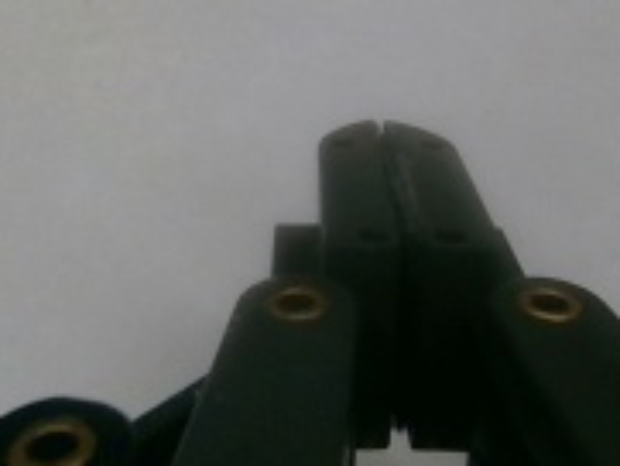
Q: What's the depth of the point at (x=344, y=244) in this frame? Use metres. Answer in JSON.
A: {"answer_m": 0.08}
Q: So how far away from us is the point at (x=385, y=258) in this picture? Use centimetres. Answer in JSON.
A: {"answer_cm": 8}
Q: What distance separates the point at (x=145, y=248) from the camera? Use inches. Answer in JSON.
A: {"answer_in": 6}
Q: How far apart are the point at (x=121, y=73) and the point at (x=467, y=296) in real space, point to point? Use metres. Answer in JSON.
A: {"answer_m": 0.13}
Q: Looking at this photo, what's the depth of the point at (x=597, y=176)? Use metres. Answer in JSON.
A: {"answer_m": 0.15}
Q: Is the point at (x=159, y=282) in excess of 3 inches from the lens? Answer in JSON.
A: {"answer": true}
